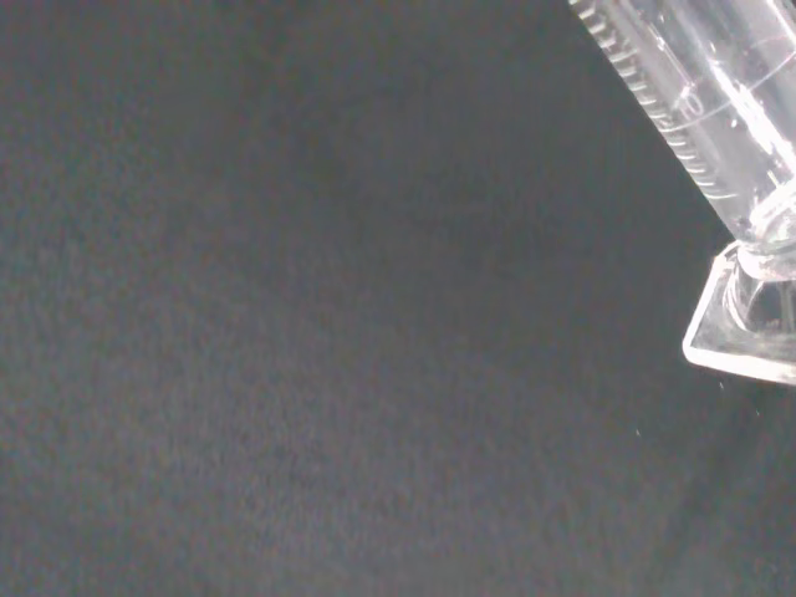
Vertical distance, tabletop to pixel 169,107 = 0 millimeters
